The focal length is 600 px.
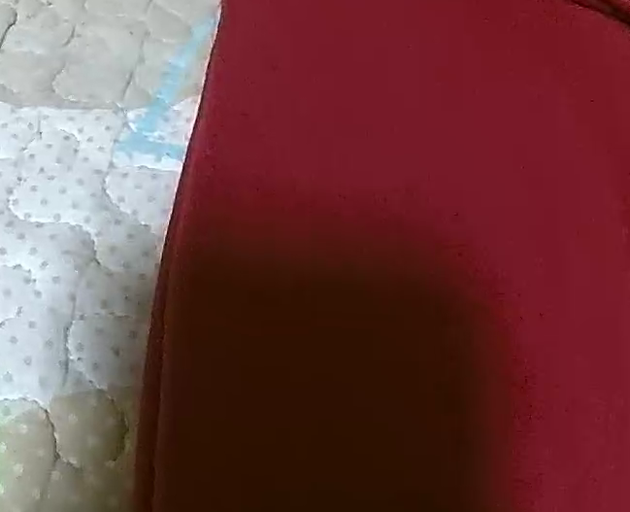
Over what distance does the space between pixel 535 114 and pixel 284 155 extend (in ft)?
0.326

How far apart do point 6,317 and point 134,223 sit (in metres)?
0.039

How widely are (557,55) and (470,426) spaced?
17.2cm

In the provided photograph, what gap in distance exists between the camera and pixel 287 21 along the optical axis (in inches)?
7.32

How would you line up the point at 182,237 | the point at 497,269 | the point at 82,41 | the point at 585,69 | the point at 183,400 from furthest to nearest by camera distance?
the point at 585,69 > the point at 82,41 > the point at 497,269 > the point at 182,237 > the point at 183,400

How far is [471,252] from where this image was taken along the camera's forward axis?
150mm

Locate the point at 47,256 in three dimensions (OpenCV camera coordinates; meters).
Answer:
(-0.061, -0.001, 0.128)

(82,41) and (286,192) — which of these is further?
(82,41)

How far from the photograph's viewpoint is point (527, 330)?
0.466ft

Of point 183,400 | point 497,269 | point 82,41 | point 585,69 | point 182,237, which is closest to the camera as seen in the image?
point 183,400

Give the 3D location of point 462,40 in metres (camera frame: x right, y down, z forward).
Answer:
(0.057, -0.080, 0.208)

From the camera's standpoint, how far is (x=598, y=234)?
0.171 m

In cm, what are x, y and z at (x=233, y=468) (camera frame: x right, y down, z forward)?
(-1.4, 3.8, 10.2)

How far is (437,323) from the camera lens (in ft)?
0.441

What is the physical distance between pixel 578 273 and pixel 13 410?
0.148 metres

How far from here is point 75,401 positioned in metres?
0.111

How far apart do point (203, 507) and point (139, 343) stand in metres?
0.041

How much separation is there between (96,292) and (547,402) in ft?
0.352

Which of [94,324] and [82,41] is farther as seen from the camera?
[82,41]

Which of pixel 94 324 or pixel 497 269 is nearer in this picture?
pixel 94 324

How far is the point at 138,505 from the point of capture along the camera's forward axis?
0.097 meters

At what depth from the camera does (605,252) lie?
0.551ft

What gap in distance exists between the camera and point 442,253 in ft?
0.481
